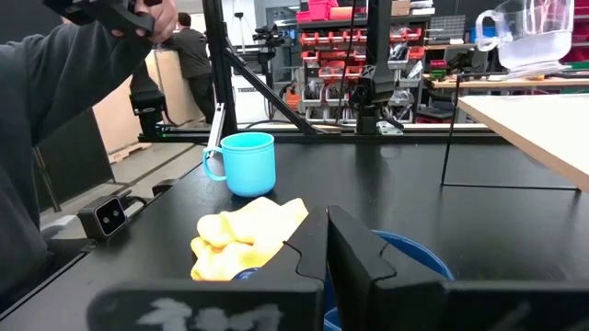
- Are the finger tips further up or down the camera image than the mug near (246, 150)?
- In the camera image, the finger tips appear further down.
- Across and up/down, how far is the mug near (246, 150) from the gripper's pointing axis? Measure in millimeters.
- In the gripper's frame, pointing the fingers straight at the mug near (246, 150) calls for a shift of 89 millimeters left and 83 millimeters down.
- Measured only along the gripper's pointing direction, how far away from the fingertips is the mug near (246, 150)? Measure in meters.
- The mug near (246, 150): 0.345 meters.
